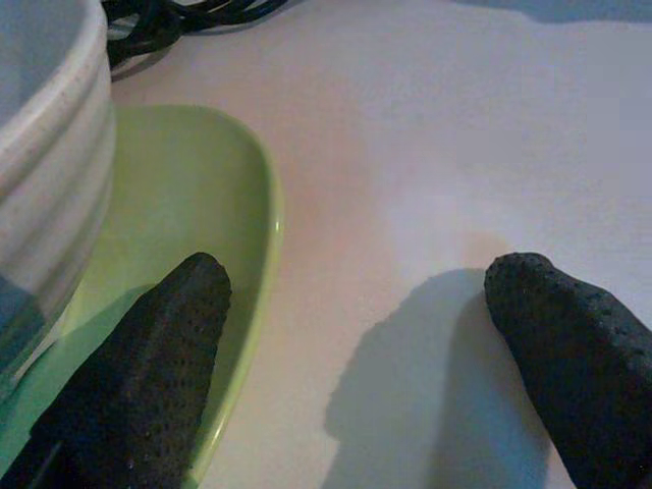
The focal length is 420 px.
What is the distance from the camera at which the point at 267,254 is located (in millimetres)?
109

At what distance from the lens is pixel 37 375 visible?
0.104 meters

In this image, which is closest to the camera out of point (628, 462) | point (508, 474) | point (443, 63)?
point (628, 462)

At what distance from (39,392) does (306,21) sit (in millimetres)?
203

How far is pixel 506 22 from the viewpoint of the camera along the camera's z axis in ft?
0.605

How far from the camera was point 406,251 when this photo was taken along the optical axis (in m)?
0.117

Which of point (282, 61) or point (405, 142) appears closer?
point (405, 142)

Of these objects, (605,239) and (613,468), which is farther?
(605,239)

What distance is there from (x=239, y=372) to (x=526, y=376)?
0.061 meters

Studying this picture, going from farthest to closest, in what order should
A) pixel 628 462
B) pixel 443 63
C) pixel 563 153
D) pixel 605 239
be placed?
pixel 443 63 → pixel 563 153 → pixel 605 239 → pixel 628 462

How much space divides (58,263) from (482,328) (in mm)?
93

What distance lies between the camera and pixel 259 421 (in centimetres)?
9.2

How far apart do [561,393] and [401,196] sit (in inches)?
2.87

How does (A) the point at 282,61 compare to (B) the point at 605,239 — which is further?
(A) the point at 282,61

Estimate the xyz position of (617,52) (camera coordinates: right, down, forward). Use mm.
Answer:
(113, -74, 159)

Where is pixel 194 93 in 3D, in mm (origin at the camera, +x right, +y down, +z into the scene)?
(-63, -70, 192)

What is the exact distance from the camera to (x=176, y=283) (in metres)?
0.079

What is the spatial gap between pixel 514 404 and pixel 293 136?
11.4 centimetres

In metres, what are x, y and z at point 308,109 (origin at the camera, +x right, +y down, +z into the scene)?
(-0.008, -0.054, 0.166)

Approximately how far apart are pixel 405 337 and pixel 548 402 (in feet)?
0.113

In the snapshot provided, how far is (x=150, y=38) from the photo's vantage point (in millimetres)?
226

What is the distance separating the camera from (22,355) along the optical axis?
0.080 m

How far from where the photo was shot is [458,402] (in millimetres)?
91
